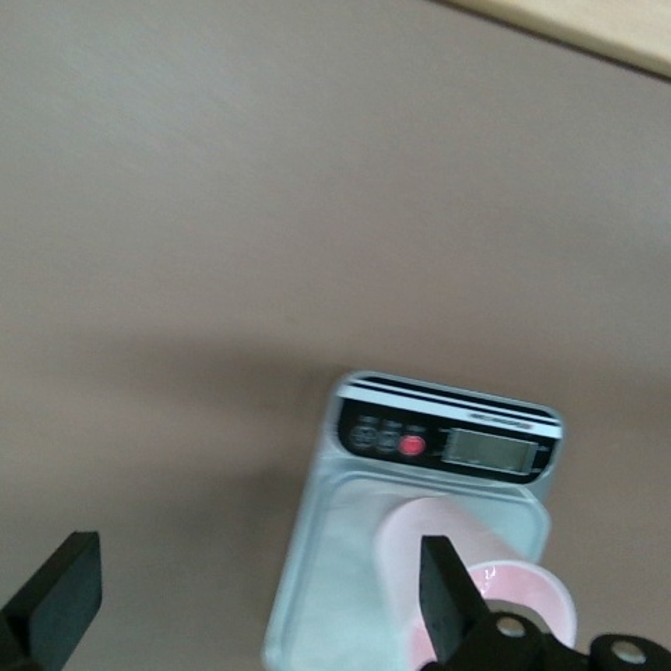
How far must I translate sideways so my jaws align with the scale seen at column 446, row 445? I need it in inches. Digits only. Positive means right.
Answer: 3.8
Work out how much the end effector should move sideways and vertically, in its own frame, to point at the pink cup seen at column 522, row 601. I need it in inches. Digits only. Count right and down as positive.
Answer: [4.1, 2.0]
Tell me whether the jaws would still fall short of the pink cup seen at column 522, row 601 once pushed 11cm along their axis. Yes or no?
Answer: no
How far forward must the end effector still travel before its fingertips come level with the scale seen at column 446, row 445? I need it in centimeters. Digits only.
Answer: 14.6
